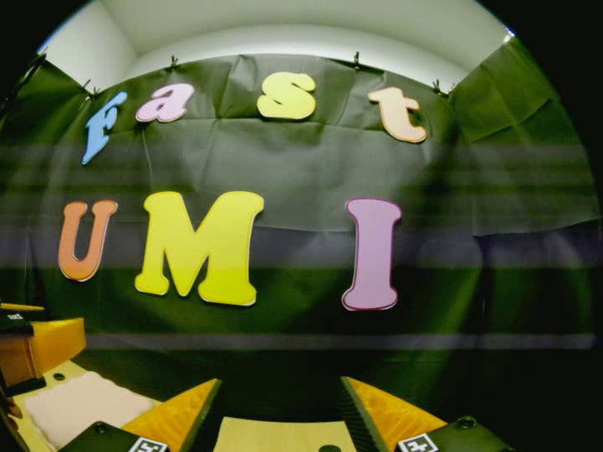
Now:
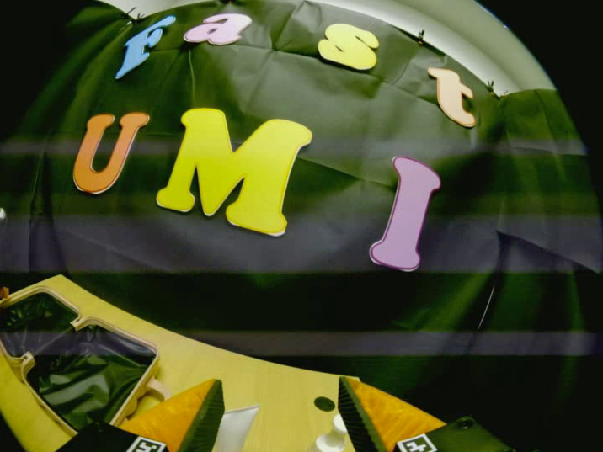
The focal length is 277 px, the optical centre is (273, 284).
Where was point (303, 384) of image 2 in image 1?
[306, 436]
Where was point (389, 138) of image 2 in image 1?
[340, 182]
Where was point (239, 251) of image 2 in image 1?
[218, 324]
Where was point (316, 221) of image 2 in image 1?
[283, 283]
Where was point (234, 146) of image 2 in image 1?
[194, 226]
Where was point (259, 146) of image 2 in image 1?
[217, 222]
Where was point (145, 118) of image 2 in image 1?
[113, 205]
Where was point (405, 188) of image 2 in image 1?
[364, 230]
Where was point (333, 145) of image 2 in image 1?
[286, 205]
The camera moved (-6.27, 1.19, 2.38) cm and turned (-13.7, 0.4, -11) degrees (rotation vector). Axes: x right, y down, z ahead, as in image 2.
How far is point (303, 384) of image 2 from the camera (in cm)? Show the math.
In image 1: (306, 436)
Lens distortion: too large to triangulate
Depth by eye ~ 68.9 cm
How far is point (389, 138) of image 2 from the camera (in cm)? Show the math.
In image 1: (340, 182)
Lens distortion: too large to triangulate
Depth by eye ~ 58.3 cm
